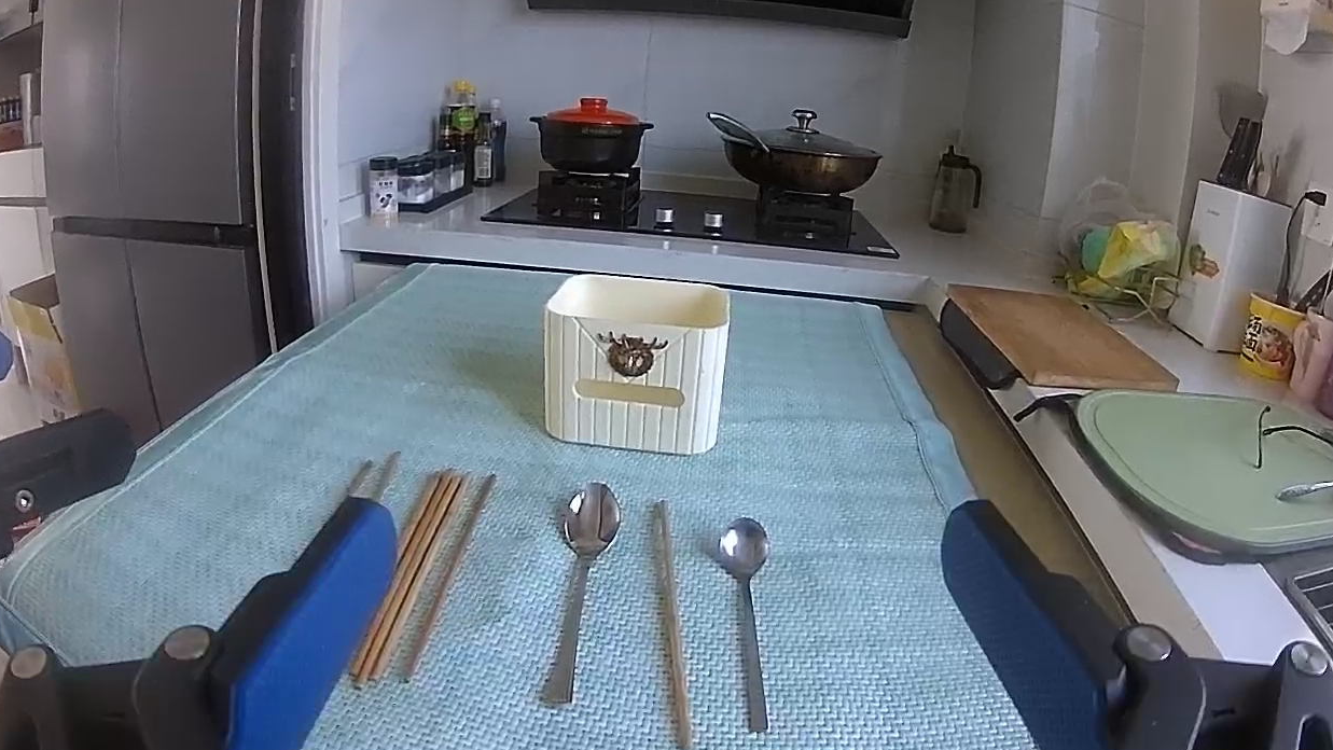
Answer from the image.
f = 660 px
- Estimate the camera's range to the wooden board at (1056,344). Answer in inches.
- Roughly 27.0 inches.
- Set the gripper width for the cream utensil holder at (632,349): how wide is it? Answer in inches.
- Around 6.1 inches across.
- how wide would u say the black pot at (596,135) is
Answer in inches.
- Looks like 7.9 inches.
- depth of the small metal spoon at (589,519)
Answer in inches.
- The camera is 18.3 inches from the small metal spoon at (589,519).
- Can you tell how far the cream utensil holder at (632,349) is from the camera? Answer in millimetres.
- 557 millimetres from the camera.
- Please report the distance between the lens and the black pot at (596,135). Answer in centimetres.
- Estimated at 123.7 centimetres.
